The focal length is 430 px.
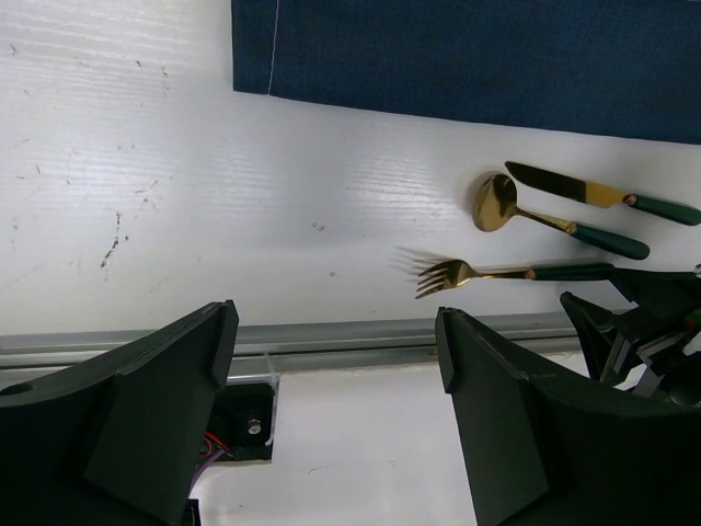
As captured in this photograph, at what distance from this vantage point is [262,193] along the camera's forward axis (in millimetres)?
259

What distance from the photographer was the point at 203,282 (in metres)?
0.286

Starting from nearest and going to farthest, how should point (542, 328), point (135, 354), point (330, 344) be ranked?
point (135, 354) < point (330, 344) < point (542, 328)

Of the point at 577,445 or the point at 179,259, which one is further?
the point at 179,259

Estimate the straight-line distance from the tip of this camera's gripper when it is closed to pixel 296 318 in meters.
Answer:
0.177

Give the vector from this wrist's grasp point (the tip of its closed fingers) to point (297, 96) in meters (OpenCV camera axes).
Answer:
(-0.022, -0.108, 0.080)

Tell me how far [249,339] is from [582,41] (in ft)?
0.954

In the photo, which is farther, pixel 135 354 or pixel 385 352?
pixel 385 352

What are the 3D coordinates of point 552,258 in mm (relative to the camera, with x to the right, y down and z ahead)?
(163, -7, 346)

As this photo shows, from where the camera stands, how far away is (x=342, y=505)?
494 mm

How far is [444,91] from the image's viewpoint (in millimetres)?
246

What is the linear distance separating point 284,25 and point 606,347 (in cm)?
29.2

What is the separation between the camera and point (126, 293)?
0.908 feet

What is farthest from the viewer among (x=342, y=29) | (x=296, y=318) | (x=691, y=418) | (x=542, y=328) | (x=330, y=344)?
(x=542, y=328)

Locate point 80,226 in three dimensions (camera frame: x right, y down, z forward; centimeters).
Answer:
(-15.5, -2.3, 24.5)

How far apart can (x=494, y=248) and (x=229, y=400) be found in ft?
0.789

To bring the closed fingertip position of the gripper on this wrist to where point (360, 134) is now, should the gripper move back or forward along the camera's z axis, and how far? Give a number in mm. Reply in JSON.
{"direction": "forward", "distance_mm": 103}

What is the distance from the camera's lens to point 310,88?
229 mm

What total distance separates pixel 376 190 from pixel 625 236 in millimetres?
225

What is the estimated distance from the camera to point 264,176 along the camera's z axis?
25.3 centimetres

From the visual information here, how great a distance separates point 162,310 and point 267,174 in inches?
4.76

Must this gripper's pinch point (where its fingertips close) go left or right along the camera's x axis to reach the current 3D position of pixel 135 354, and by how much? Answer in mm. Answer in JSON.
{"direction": "left", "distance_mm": 43}

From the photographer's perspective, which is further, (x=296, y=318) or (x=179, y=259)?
(x=296, y=318)

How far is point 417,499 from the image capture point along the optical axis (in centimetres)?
52.7

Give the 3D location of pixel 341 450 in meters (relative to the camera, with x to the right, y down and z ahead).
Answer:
(-0.009, 0.182, 0.424)

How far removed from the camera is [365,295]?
0.324 meters

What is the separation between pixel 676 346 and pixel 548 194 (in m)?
0.127
